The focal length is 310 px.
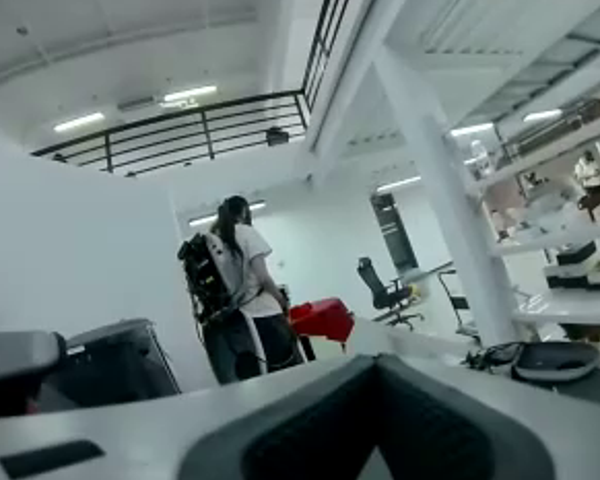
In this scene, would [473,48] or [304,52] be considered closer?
[473,48]

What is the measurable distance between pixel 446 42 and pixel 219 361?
3160mm

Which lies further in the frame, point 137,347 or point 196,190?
point 196,190

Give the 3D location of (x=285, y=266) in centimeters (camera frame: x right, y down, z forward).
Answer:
(-25.1, 45.7, 537.8)

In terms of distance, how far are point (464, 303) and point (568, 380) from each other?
164.3cm

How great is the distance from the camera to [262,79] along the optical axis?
7174 mm

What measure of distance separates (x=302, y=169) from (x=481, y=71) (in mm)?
2817

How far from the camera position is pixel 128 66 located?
5.853m

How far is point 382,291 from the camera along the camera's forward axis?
4516 mm

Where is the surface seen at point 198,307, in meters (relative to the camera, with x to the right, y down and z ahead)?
(-0.544, 0.363, 1.682)

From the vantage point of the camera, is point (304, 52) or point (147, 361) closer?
point (147, 361)

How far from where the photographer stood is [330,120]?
3386mm

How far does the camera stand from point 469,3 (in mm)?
1835

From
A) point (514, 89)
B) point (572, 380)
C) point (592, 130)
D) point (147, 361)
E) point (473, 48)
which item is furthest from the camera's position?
point (473, 48)

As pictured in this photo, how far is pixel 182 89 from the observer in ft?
22.932

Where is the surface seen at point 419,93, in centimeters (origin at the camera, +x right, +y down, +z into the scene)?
(78.8, -100.5, 185.8)

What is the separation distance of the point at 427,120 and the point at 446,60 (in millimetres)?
1368

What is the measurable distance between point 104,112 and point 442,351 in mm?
8029

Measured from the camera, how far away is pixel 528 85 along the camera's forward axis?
135.4 centimetres

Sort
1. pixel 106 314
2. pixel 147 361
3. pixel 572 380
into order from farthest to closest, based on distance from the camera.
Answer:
pixel 106 314 > pixel 147 361 > pixel 572 380

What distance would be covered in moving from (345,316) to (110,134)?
4230mm

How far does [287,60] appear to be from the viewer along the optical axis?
5815 millimetres

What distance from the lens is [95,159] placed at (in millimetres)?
4176
